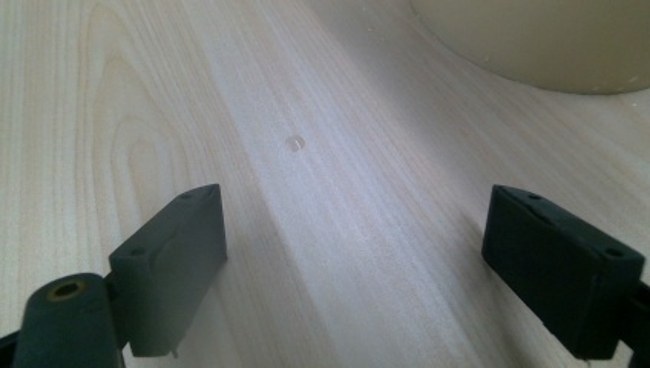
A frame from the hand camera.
how far is point x=334, y=166 from point x=465, y=85 in real life
A: 6.7 centimetres B: 2.2 centimetres C: 3.9 centimetres
=> A: 6.7 centimetres
Please compute the straight-line distance between point x=523, y=161 and point x=618, y=129.
A: 4.2 centimetres B: 1.3 centimetres C: 2.3 centimetres
=> A: 4.2 centimetres
Which is nearest the camera out of point x=210, y=236 and point x=334, y=166?
A: point x=210, y=236 B: point x=334, y=166
=> A: point x=210, y=236
Find the distance between point x=210, y=236 and point x=448, y=66.
A: 23.5 centimetres B: 11.9 centimetres C: 6.0 centimetres D: 3.1 centimetres
=> B: 11.9 centimetres
What's the depth to point x=523, y=161?
A: 3.9 centimetres B: 6.8 centimetres C: 11.8 centimetres
=> C: 11.8 centimetres
